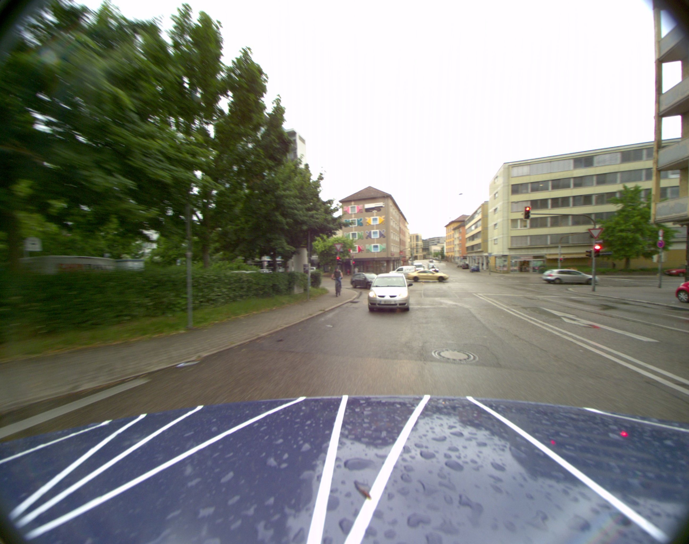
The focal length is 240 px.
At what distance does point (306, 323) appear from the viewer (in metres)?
8.47

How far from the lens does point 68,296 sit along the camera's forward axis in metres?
5.35

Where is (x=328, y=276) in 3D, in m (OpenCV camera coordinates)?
(-3.22, 0.35, 44.42)

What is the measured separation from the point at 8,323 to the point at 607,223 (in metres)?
52.5

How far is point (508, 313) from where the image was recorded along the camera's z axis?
939 centimetres

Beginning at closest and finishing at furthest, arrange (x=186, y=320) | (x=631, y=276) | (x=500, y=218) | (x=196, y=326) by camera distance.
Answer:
1. (x=186, y=320)
2. (x=196, y=326)
3. (x=631, y=276)
4. (x=500, y=218)

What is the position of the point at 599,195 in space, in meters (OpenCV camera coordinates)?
(42.04, -13.11, 40.04)

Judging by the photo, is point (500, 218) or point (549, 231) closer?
point (549, 231)

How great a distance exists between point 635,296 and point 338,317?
17495mm

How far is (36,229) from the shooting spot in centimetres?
608

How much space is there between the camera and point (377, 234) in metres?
49.4

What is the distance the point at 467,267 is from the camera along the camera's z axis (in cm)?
7085

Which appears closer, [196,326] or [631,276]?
[196,326]

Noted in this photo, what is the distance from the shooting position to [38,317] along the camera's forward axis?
4.91 meters

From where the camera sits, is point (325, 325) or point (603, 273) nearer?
point (325, 325)

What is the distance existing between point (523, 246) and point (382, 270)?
25759 mm

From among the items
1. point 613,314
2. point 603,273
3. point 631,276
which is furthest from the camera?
point 603,273

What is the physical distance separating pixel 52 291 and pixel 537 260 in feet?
177

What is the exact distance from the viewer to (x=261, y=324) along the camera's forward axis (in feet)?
25.8

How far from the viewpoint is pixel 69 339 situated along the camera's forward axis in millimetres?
5273

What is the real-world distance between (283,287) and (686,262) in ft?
74.0

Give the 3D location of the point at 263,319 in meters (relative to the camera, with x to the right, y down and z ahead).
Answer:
(-2.93, 1.60, 8.55)

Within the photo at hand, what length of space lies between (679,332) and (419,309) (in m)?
7.02
